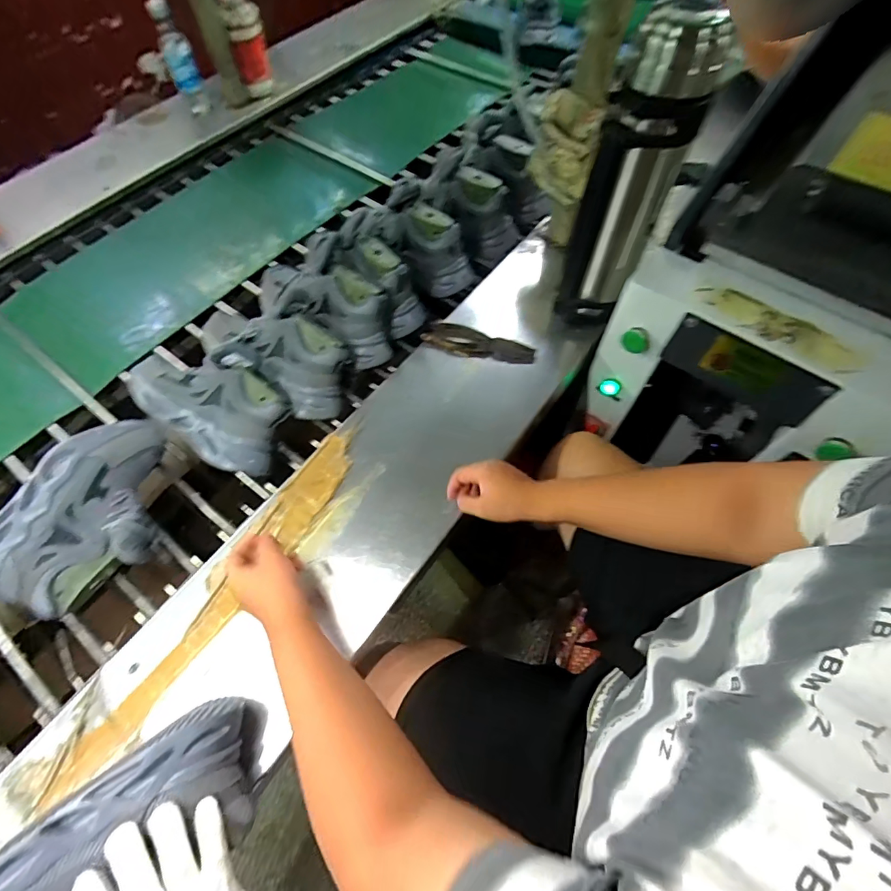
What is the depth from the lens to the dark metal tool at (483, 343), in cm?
76.4
